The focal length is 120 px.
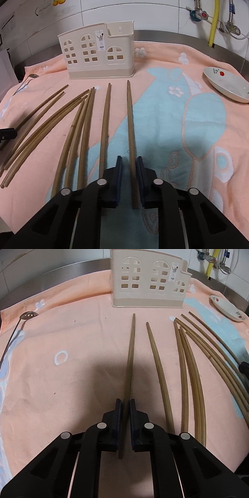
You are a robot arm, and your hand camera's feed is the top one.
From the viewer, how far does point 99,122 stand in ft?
0.573

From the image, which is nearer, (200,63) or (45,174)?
(45,174)

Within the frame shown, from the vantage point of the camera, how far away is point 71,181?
0.113 m

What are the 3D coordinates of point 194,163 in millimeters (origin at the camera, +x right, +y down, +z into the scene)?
(81, 45, 114)

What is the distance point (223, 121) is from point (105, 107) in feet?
0.688

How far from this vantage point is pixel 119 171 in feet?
0.305

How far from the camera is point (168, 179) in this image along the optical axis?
0.108 m

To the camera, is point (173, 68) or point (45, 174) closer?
point (45, 174)

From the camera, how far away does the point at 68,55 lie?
0.814 ft

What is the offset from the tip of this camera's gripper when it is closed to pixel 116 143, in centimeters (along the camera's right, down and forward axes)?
(-1.5, -2.0, 1.9)

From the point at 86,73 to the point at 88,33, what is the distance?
4.27 inches

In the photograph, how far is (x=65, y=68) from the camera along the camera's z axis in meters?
0.372

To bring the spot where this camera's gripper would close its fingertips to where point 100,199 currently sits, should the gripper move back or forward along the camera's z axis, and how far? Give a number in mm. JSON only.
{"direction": "back", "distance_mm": 65}

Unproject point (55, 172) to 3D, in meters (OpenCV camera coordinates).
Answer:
(-0.088, 0.059, 0.120)

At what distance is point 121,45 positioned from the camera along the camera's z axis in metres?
0.214

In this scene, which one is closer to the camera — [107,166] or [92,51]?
[107,166]

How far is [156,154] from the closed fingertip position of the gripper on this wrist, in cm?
3.3

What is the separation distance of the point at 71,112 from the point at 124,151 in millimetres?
124

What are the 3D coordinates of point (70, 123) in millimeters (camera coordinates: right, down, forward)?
(-88, -2, 176)

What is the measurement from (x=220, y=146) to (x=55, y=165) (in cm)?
22.6

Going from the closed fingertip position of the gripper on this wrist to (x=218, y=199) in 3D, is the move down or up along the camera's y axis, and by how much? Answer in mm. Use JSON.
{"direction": "down", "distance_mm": 36}

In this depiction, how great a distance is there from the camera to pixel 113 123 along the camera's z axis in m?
0.170

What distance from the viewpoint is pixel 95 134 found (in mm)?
158

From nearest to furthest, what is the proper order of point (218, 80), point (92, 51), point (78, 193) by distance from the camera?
point (78, 193) → point (92, 51) → point (218, 80)

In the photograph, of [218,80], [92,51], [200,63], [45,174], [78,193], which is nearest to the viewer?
[78,193]

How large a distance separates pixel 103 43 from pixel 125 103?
0.496 feet

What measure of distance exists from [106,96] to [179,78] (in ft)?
0.640
